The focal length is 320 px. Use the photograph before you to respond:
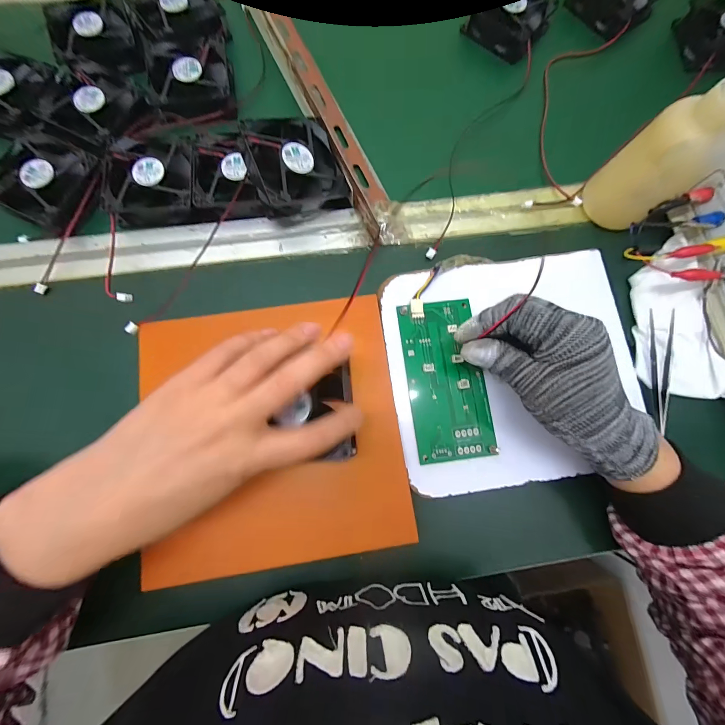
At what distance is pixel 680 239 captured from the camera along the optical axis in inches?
11.85

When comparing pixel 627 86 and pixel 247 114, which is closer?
pixel 247 114

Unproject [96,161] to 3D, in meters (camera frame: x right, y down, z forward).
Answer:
(-0.249, -0.188, 0.303)

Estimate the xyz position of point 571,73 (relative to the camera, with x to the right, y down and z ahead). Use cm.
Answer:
(27.7, -38.3, 42.9)

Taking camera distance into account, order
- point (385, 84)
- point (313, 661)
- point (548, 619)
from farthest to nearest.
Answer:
point (548, 619)
point (385, 84)
point (313, 661)

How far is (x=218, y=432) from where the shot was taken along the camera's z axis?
0.566 ft

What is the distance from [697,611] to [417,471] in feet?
0.689

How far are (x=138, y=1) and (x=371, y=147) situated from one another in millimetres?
310

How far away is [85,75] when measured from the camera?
0.317 m

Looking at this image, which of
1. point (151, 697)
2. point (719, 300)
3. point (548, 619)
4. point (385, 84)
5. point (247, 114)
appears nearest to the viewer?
point (151, 697)

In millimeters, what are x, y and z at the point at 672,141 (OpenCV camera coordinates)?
(235, -167, 245)

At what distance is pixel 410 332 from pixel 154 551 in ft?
0.838

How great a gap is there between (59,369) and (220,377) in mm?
452

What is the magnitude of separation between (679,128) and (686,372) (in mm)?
196

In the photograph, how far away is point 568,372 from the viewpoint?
0.659 ft

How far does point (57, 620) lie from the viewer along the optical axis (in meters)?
0.194

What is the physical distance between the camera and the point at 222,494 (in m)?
0.178

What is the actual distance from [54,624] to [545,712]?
0.277 metres

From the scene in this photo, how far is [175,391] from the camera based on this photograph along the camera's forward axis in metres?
0.182

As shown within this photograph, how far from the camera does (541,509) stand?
12.16 inches

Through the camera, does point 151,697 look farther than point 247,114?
No

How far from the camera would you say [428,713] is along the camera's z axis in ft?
0.523

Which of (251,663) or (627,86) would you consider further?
(627,86)
